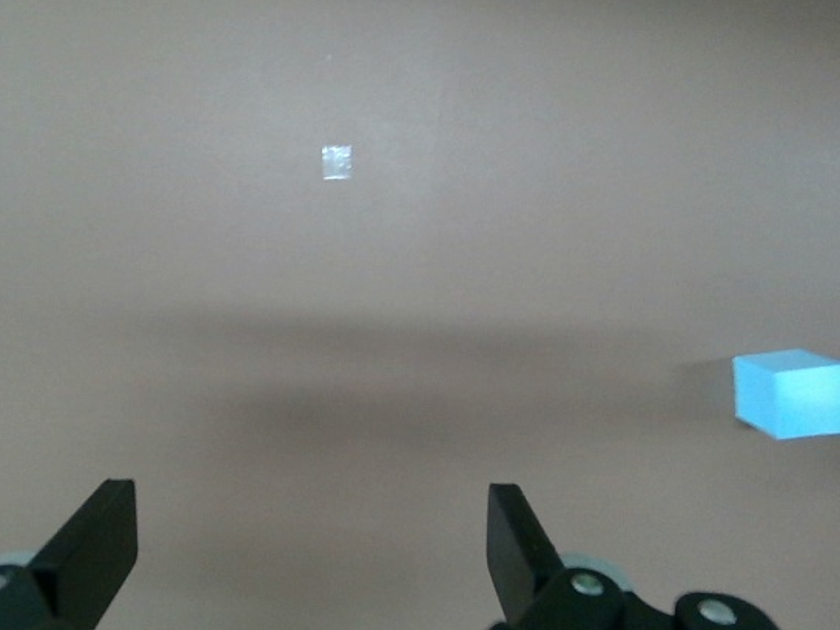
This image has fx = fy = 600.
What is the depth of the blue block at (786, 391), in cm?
56.0
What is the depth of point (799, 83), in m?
0.536
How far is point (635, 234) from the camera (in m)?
0.550
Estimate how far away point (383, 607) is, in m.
0.585
